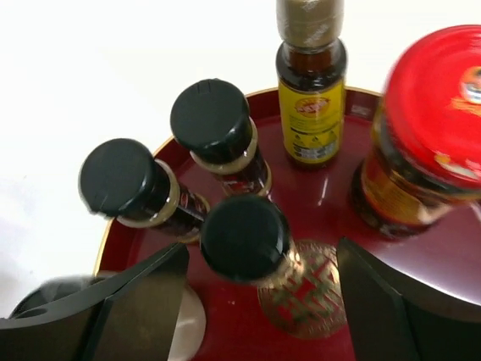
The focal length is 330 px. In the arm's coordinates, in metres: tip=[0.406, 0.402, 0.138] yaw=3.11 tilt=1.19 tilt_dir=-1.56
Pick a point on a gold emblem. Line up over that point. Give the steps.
Gold emblem: at (306, 308)
Where the gripper would land: (261, 248)
Gap right in the image ≈ 0.016 m
Gap up in the image ≈ -0.024 m
Image right, in the arm's axes = (cos(yaw), sin(yaw)) = (cos(3.11), sin(3.11)) = (-1.000, 0.032)
Image up, in the arm's axes = (-sin(yaw), cos(yaw)) = (-0.032, -1.000)
Move = gap right * image right + gap up * image up = 0.016 * (-1.000, 0.032) + (-0.024) * (-0.032, -1.000) = (-0.015, 0.025) m
Target = tip + move = (0.406, 0.402) + (-0.015, 0.025) = (0.391, 0.427) m
Length of the move = sqrt((-0.015)^2 + 0.025^2) = 0.029 m
Lined up to begin with (within 0.02 m)? 0.029 >= 0.02, so no
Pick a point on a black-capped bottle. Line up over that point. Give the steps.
Black-capped bottle: at (127, 186)
Where the gripper would land: (261, 248)
Gap right in the image ≈ -0.065 m
Gap up in the image ≈ 0.032 m
Image right, in the arm's axes = (cos(yaw), sin(yaw)) = (cos(3.11), sin(3.11)) = (-1.000, 0.032)
Image up, in the arm's axes = (-sin(yaw), cos(yaw)) = (-0.032, -1.000)
Move = gap right * image right + gap up * image up = -0.065 * (-1.000, 0.032) + 0.032 * (-0.032, -1.000) = (0.064, -0.034) m
Target = tip + move = (0.406, 0.402) + (0.064, -0.034) = (0.470, 0.368) m
Length of the move = sqrt(0.064^2 + (-0.034)^2) = 0.072 m
Lined up to begin with (within 0.02 m)? 0.072 >= 0.02, so no
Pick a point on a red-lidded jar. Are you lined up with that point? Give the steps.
Red-lidded jar: at (458, 122)
Where the gripper would land: (261, 248)
Gap right in the image ≈ 0.077 m
Gap up in the image ≈ 0.035 m
Image right, in the arm's axes = (cos(yaw), sin(yaw)) = (cos(3.11), sin(3.11)) = (-1.000, 0.032)
Image up, in the arm's axes = (-sin(yaw), cos(yaw)) = (-0.032, -1.000)
Move = gap right * image right + gap up * image up = 0.077 * (-1.000, 0.032) + 0.035 * (-0.032, -1.000) = (-0.078, -0.033) m
Target = tip + move = (0.406, 0.402) + (-0.078, -0.033) = (0.328, 0.369) m
Length of the move = sqrt((-0.078)^2 + (-0.033)^2) = 0.085 m
Lined up (within 0.02 m)? 0.085 >= 0.02, so no
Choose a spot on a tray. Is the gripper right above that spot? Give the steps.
Tray: at (478, 255)
Where the gripper would land: (261, 248)
Gap right in the image ≈ 0.138 m
Gap up in the image ≈ 0.009 m (measured parallel to the ground, though from here the point appears below the landing spot)
Image right, in the arm's axes = (cos(yaw), sin(yaw)) = (cos(3.11), sin(3.11)) = (-1.000, 0.032)
Image up, in the arm's axes = (-sin(yaw), cos(yaw)) = (-0.032, -1.000)
Move = gap right * image right + gap up * image up = 0.138 * (-1.000, 0.032) + 0.009 * (-0.032, -1.000) = (-0.138, -0.005) m
Target = tip + move = (0.406, 0.402) + (-0.138, -0.005) = (0.268, 0.397) m
Length of the move = sqrt((-0.138)^2 + (-0.005)^2) = 0.138 m
Lined up (within 0.02 m)? 0.138 >= 0.02, so no
